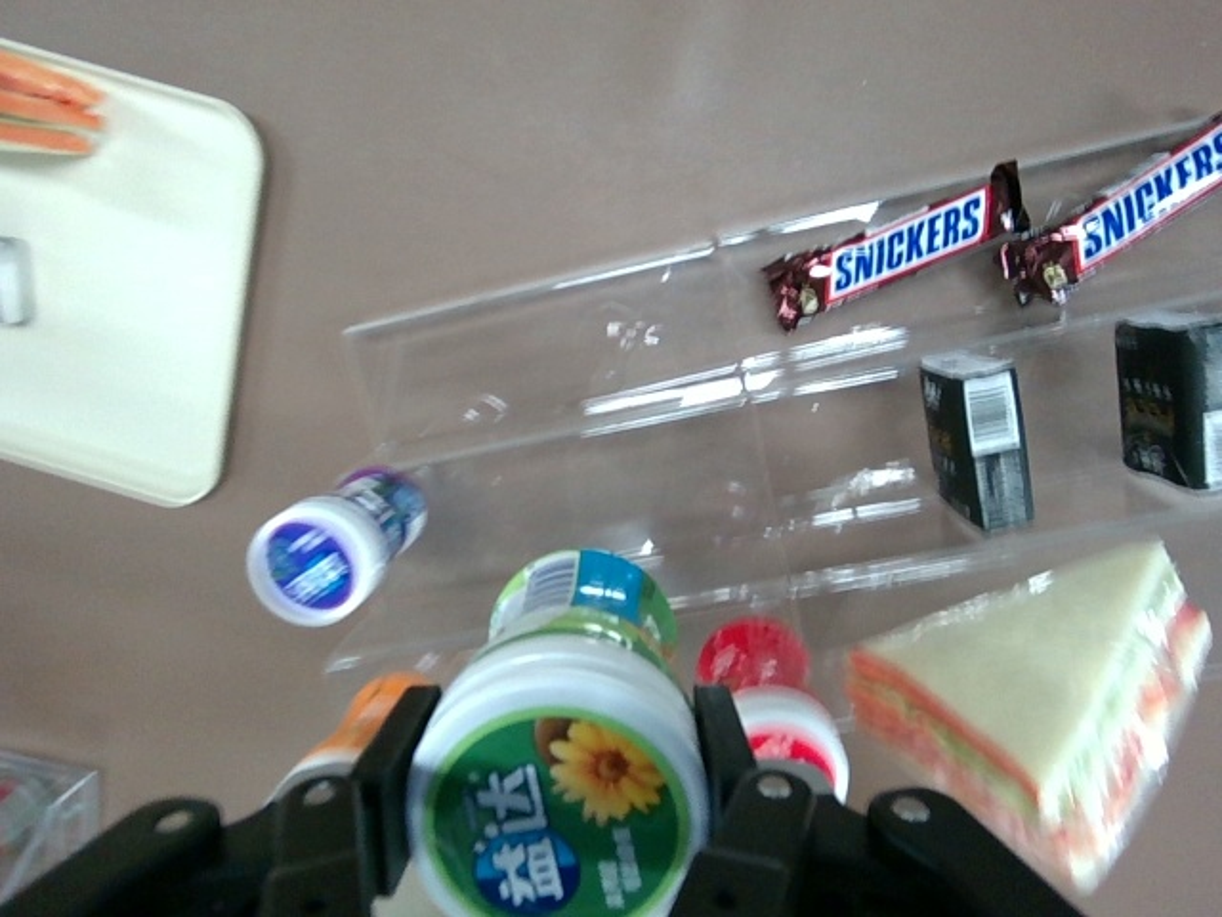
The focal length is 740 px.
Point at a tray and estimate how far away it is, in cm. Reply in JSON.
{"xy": [115, 287], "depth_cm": 48.3}
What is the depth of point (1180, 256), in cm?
41.9
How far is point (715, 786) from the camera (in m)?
0.11
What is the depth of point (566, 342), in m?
0.47
